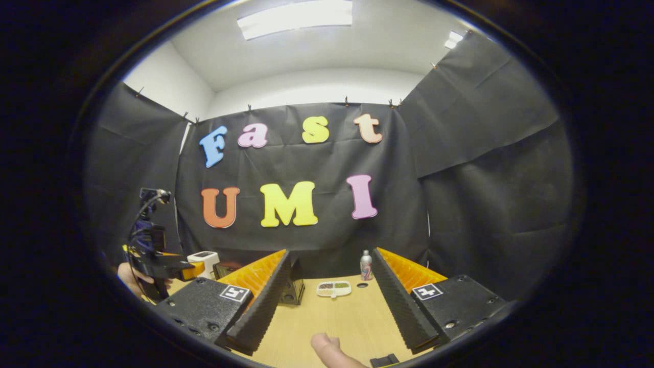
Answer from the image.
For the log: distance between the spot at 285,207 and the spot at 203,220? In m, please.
0.665 m

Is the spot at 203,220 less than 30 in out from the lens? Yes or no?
no

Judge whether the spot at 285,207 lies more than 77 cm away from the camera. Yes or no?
yes

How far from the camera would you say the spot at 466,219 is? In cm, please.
62.8 cm

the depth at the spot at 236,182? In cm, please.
102.1 cm

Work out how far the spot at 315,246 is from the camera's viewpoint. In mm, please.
950 mm

